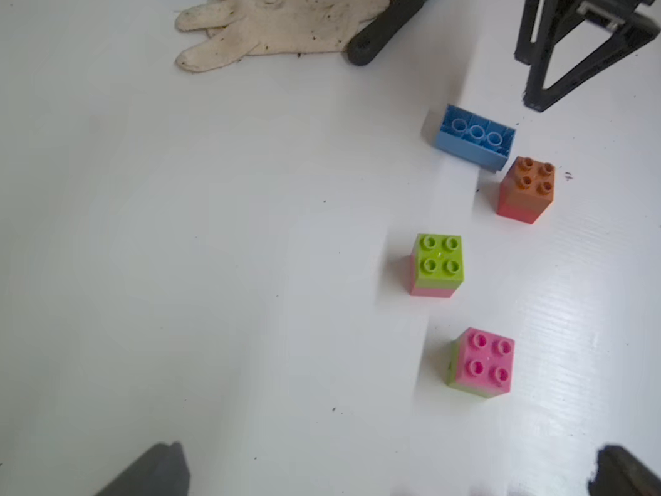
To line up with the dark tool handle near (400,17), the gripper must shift right.
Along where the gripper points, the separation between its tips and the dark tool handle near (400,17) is 0.399 meters.
